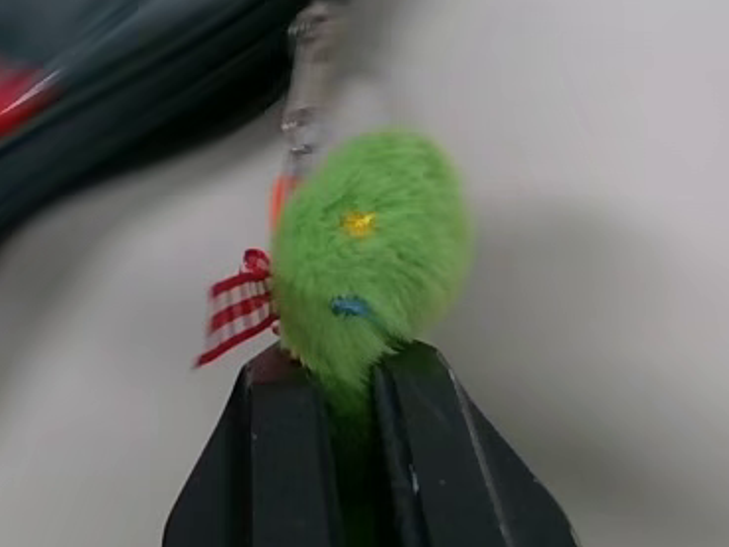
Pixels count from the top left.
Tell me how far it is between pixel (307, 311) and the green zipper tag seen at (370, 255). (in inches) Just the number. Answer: 0.4
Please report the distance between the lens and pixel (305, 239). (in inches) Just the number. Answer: 3.5
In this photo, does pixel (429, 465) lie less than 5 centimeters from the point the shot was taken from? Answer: No.
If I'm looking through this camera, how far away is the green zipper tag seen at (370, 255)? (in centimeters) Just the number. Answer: 8.7
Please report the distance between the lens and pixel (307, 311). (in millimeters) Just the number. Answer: 87
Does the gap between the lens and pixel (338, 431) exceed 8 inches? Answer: No.
